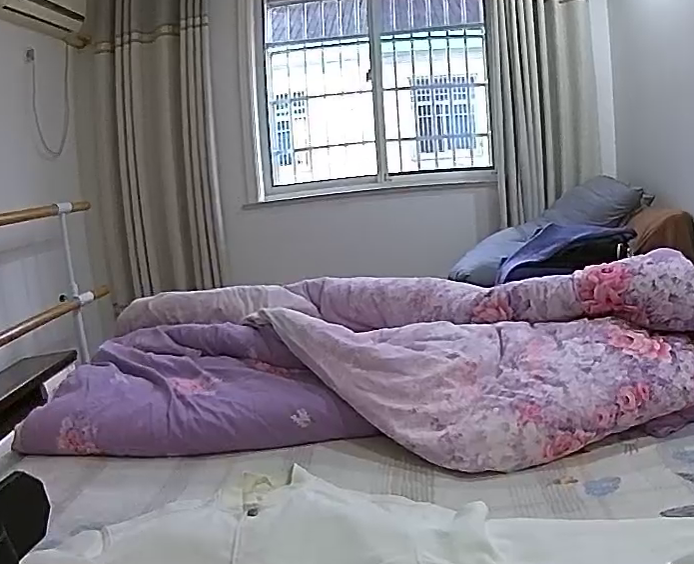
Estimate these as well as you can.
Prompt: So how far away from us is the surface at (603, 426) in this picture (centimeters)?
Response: 92.4 centimeters

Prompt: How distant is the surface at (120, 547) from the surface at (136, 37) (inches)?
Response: 132.2 inches

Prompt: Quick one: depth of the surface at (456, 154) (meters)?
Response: 3.544 meters

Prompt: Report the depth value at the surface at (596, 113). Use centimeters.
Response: 328.0 centimeters

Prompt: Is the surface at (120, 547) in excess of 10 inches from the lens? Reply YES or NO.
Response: YES

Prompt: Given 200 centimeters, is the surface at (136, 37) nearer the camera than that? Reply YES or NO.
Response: NO

